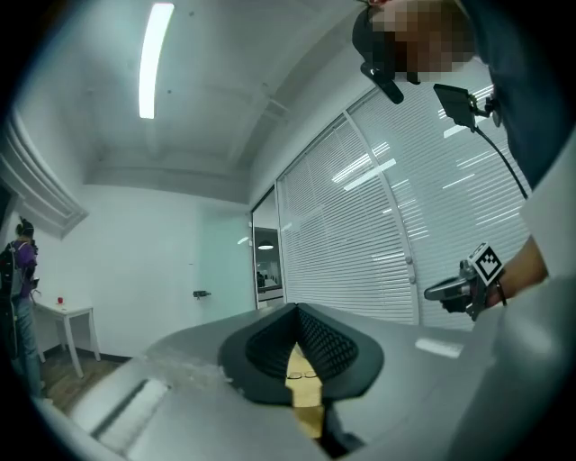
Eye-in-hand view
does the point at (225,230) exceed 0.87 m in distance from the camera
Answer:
Yes
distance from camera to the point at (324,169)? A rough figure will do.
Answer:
1.0 m
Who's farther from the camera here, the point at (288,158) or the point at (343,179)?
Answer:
The point at (288,158)
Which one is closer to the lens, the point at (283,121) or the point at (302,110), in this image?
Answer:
The point at (302,110)
